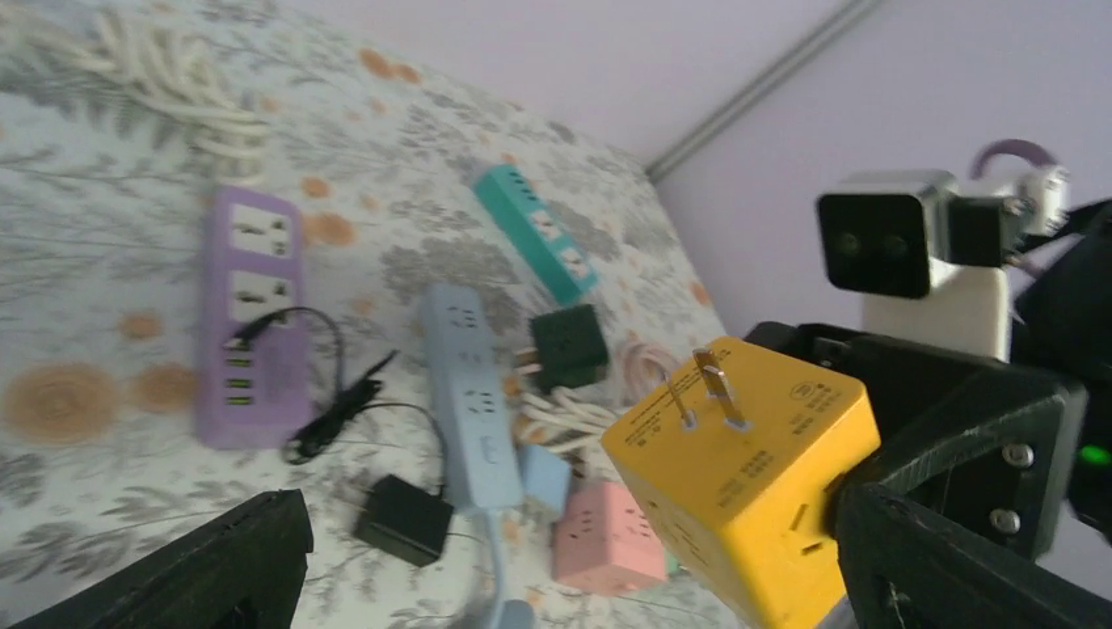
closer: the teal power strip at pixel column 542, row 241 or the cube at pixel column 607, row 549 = the cube
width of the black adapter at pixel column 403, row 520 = 51mm
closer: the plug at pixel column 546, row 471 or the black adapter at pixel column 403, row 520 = the black adapter
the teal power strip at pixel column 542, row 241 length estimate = 156mm
